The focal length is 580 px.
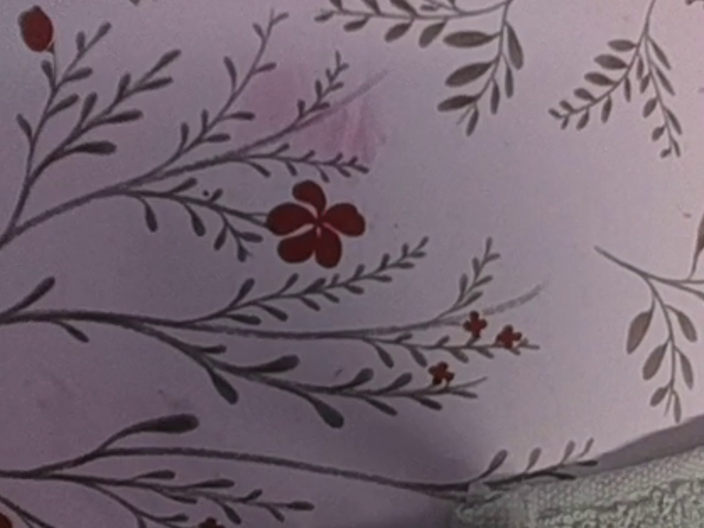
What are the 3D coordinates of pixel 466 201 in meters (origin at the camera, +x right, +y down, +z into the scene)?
(0.019, -0.011, 0.096)

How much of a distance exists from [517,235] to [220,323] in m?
0.053

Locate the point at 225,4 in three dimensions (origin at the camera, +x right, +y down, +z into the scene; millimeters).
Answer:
(-23, -45, 92)

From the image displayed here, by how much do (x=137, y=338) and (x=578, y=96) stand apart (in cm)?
8.9

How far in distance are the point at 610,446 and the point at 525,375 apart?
0.024 metres

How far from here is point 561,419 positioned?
9.8cm

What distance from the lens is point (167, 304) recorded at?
0.304ft

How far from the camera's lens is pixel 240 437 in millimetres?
94

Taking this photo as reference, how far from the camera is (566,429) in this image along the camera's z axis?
0.322 feet

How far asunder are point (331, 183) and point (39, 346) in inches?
2.31

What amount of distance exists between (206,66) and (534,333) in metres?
0.073

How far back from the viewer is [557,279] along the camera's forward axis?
0.319 ft

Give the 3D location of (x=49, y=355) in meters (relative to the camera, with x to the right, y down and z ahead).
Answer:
(-0.053, 0.015, 0.091)

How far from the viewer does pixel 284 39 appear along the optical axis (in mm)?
93

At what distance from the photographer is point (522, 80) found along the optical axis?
0.315 ft

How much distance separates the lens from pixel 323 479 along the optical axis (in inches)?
3.75

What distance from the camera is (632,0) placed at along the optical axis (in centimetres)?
9.7
